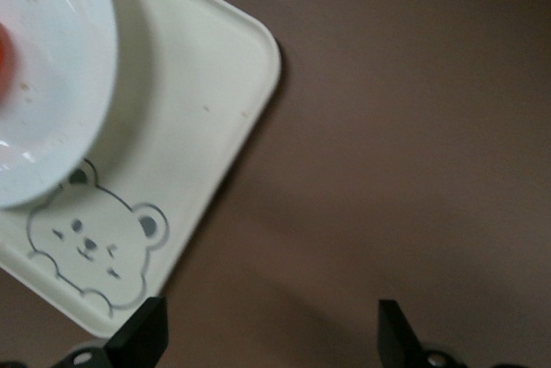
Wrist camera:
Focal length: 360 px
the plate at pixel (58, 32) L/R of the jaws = left
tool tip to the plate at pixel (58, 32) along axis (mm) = 132
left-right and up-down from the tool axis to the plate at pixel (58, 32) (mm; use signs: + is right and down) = [-174, -158]
